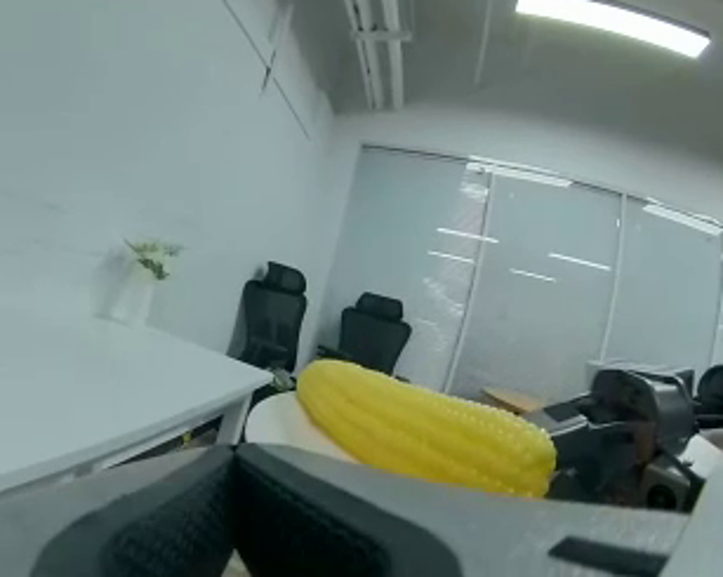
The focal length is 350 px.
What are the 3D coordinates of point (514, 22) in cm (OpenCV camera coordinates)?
(153.5, -228.2, 286.0)

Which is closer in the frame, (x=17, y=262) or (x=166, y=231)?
(x=17, y=262)

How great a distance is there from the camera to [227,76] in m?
1.411

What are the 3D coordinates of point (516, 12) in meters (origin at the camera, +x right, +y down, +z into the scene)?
(1.475, -2.220, 2.656)

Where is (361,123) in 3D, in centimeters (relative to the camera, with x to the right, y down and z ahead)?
(6.3, -147.9, 313.9)

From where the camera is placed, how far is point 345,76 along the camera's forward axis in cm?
316.2

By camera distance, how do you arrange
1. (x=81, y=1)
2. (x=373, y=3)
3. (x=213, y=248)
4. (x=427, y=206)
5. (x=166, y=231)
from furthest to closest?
(x=427, y=206), (x=373, y=3), (x=213, y=248), (x=166, y=231), (x=81, y=1)

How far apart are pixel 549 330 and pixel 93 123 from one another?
325.2 centimetres

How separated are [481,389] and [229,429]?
7.753 feet

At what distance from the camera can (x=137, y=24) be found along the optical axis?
83.4 cm

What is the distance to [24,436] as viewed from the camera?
28.6cm

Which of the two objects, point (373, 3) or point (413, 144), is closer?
point (373, 3)

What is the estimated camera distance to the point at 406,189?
310.9 centimetres

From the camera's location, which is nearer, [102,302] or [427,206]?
[102,302]

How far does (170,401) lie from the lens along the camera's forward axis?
58.5 centimetres

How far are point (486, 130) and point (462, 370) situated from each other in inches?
78.49

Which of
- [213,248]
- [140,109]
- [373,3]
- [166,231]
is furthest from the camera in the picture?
[373,3]

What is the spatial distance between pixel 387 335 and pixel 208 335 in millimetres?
1455

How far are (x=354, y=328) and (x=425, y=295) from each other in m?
0.644

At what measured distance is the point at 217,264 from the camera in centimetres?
174.2

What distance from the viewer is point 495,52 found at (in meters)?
3.099

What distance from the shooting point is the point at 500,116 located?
10.048 ft

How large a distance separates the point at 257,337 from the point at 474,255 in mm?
1868
